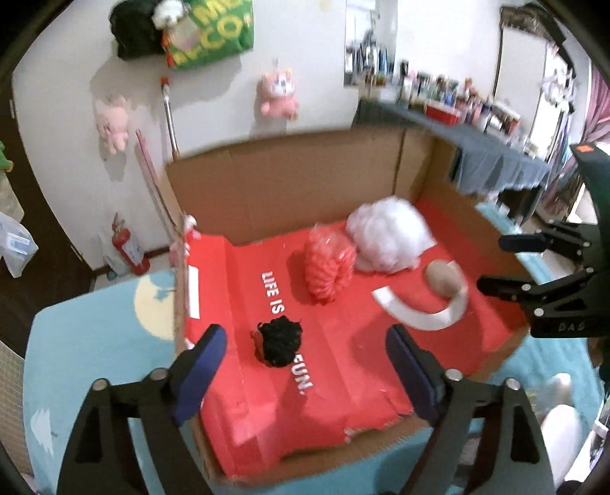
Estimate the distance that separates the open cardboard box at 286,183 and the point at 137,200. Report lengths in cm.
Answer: 115.2 cm
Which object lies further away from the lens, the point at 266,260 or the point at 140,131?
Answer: The point at 140,131
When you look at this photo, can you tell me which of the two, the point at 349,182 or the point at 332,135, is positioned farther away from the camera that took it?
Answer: The point at 349,182
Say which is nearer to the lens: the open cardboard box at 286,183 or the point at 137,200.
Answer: The open cardboard box at 286,183
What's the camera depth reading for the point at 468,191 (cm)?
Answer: 68.9 cm
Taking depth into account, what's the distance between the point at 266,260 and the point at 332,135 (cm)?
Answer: 16.6 cm
